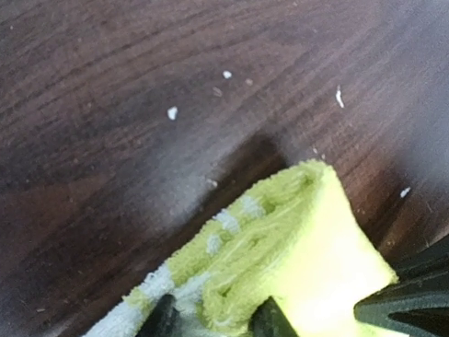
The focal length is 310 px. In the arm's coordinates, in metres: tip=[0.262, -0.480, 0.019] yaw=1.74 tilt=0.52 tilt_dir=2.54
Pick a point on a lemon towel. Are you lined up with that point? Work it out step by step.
Lemon towel: pixel (288, 241)
Spot straight below the gripper: (216, 309)
Offset right in the image ≈ 0.014 m
Offset up in the image ≈ 0.028 m
Image right, in the arm's axes = (cos(yaw), sin(yaw)) = (cos(1.74), sin(1.74)) = (-0.168, 0.986)
Image up, in the arm's axes = (-sin(yaw), cos(yaw)) = (-0.986, -0.168)
Move = offset right × image right + offset up × image up = 0.014 × (-0.168, 0.986) + 0.028 × (-0.986, -0.168) = (-0.030, 0.009) m
Target = tip + move = (0.262, -0.480) + (-0.030, 0.009) = (0.232, -0.471) m
Length of the move = √((-0.030)² + 0.009²) = 0.031 m
Lined up (within 0.02 m)? 0.031 ≥ 0.02, so no
